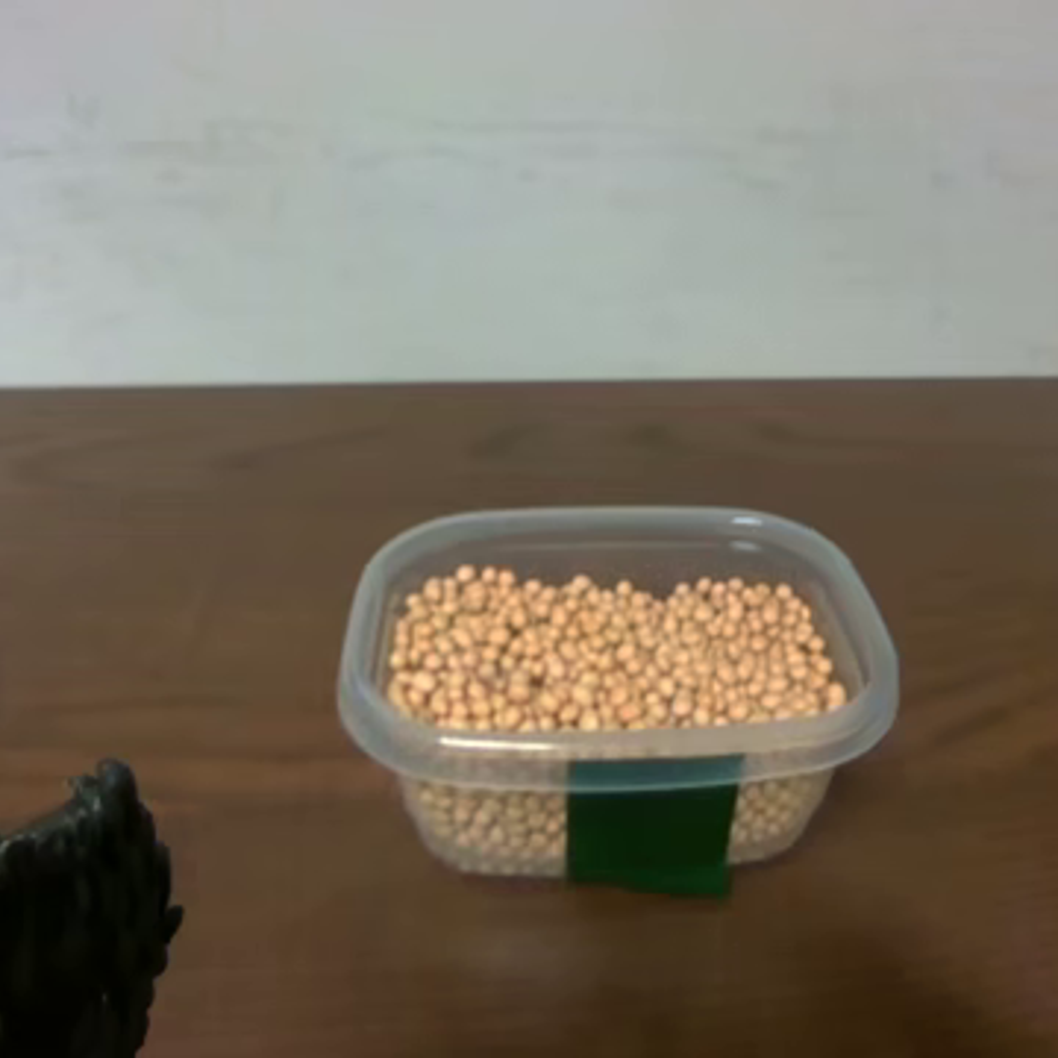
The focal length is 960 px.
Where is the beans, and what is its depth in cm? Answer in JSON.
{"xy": [612, 648], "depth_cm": 30.2}
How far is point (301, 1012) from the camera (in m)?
0.256
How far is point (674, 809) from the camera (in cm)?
26.0
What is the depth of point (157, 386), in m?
0.593
